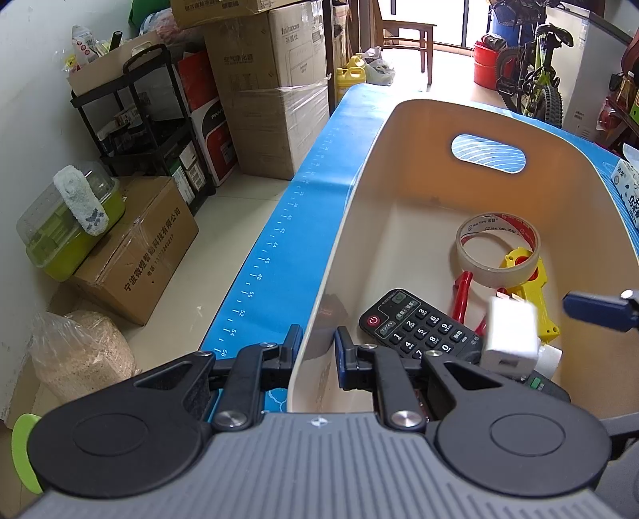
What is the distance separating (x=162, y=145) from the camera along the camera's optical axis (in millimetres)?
738

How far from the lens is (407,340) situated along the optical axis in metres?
0.191

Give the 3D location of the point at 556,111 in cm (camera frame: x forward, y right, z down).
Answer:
(46.5, 54.5, -34.9)

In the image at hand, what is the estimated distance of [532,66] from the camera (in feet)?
2.798

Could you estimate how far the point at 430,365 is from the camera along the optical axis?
8.2cm

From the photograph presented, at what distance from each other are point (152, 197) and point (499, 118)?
80.4cm

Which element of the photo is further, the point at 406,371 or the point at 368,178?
the point at 368,178

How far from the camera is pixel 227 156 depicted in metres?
1.032

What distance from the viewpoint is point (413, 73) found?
65.87 inches

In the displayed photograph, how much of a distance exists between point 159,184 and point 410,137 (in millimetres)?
745

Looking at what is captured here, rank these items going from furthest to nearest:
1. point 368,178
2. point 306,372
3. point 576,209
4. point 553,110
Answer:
1. point 553,110
2. point 576,209
3. point 368,178
4. point 306,372

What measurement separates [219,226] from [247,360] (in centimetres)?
91.1

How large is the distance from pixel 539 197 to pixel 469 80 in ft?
6.920

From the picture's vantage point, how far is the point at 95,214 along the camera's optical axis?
1.849 feet

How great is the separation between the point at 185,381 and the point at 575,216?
310 mm

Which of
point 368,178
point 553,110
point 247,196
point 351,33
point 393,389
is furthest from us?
point 351,33

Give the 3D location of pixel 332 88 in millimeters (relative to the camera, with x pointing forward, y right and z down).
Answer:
(1110, 43, -729)

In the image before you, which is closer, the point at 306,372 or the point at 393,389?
the point at 393,389

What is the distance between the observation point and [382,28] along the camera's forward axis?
4.472 feet

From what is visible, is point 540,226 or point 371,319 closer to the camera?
point 371,319

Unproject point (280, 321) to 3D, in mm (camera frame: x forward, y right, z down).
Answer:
(240, -34, 49)

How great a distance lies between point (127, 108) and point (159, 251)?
1.753 ft

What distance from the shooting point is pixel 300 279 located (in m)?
0.264
